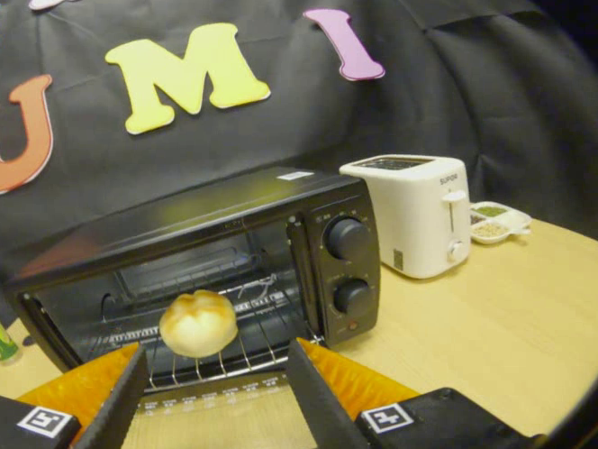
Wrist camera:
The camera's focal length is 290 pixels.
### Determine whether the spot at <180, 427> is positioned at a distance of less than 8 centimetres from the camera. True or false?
false

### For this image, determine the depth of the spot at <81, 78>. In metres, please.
about 0.471 metres

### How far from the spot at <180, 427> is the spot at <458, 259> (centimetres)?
about 41.1 centimetres

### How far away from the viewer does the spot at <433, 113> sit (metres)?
about 0.805 metres

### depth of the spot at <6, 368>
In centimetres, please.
about 24.4 centimetres

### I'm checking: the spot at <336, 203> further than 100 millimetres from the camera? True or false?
true

